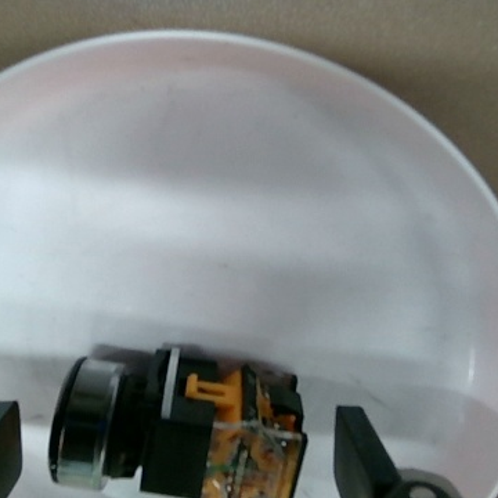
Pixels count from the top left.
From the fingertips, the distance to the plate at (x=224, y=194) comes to 7.1 centimeters.
